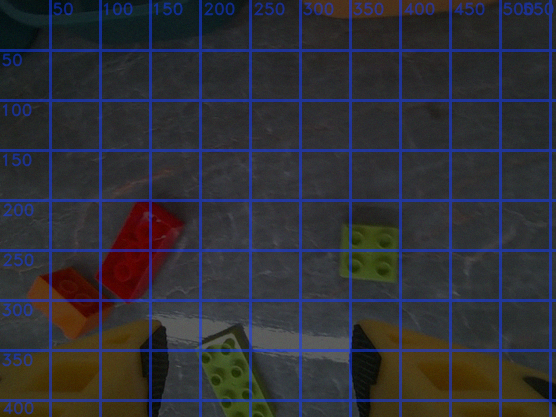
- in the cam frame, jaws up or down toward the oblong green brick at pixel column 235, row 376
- Down.
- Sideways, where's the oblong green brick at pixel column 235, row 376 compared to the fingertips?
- 1.5 centimeters to the left.
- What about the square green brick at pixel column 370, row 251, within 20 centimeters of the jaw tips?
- Yep.
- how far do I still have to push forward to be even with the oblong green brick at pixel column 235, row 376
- About 10.0 centimeters.
